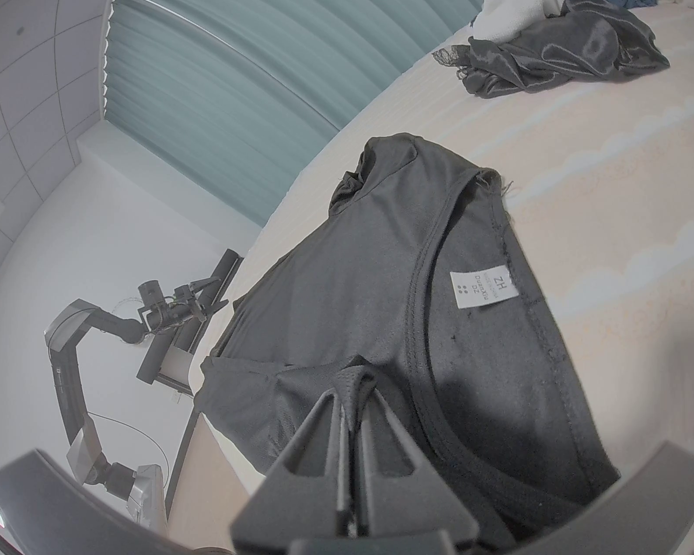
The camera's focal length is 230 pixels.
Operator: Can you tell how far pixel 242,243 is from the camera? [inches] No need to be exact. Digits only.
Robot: 94
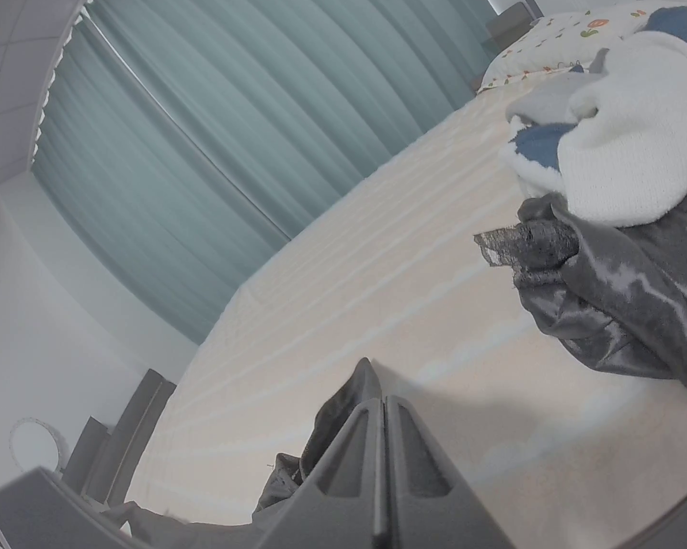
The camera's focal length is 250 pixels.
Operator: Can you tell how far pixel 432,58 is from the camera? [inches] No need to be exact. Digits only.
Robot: 37
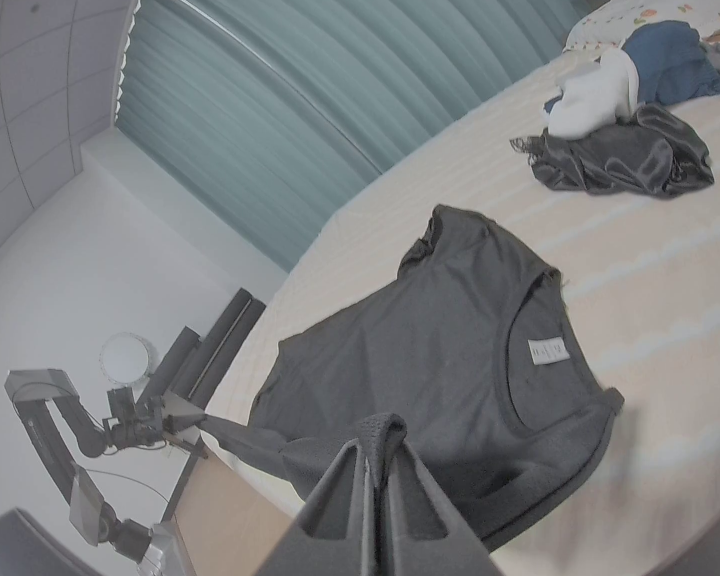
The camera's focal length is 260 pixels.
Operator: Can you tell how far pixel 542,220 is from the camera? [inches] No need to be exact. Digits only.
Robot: 11
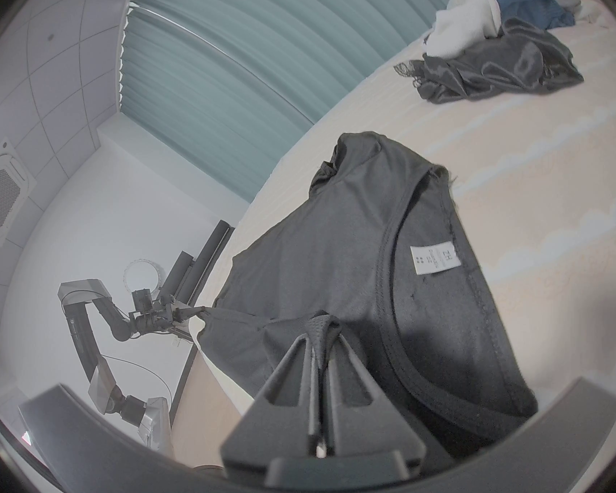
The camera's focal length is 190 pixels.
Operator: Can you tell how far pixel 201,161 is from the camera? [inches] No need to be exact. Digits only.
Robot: 83
